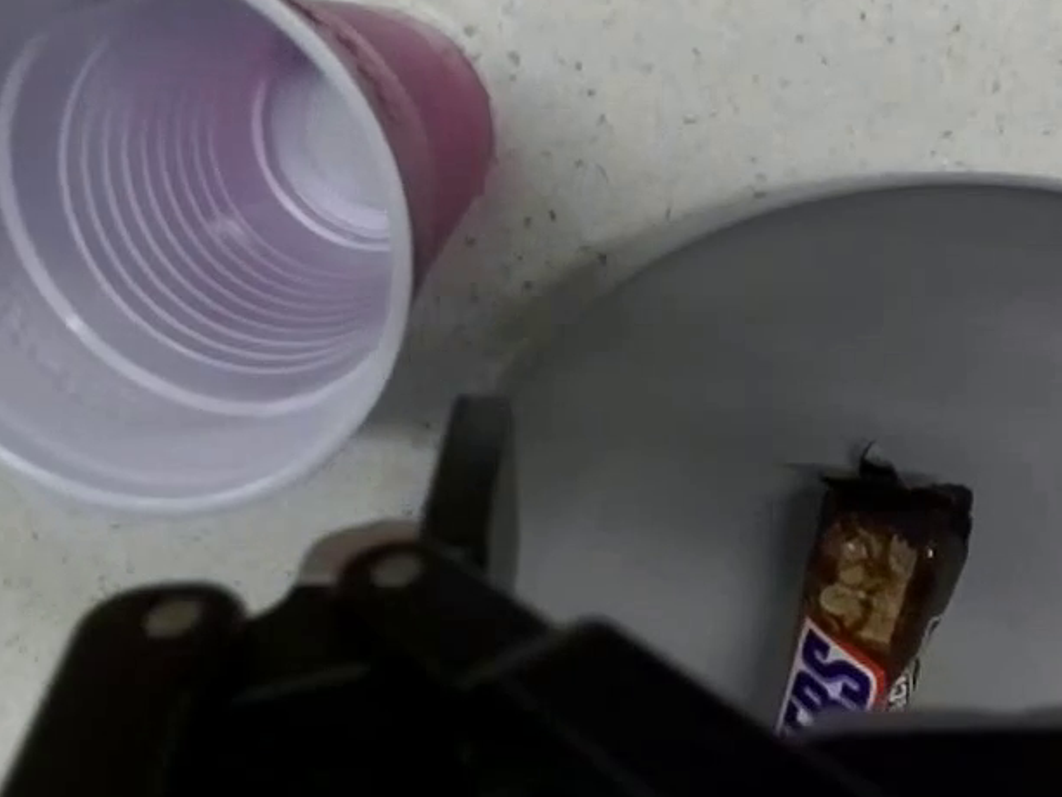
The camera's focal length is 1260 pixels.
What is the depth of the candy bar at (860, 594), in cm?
28.4
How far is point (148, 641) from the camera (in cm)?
10.2
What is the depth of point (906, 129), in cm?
28.6
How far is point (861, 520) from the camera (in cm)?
29.0
